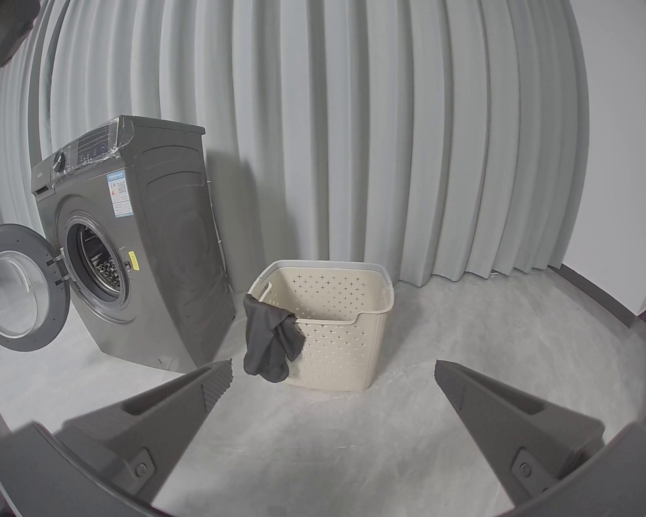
Query: How far is point [229, 234] from me, looking through this camera? Give it in metres. Tell me briefly.
Result: 1.021 metres or so.
Query: how far away is point [172, 325] from the camera in this shot
Give it in metres. Tell me briefly.
Result: 0.563 metres.
Query: Quick sanity check: point [447, 112] more than 0.4 metres out from the camera? (Y/N)
Result: Y
Query: Need depth of point [419, 278] from the camera. Give it in metres. Answer in a sentence.
Result: That's 1.135 metres.
Query: How far away does point [170, 311] sit from the point where this was shot? Give it in metres. Tell me briefly.
Result: Approximately 0.547 metres.
Query: Does the camera see point [482, 411] from a shorter distance than point [277, 388]? (Y/N)
Result: Y
Query: Checking: how far is point [277, 388] from point [482, 411]? Give it in metres. Tell me briefly.
Result: Best guess: 0.744 metres.
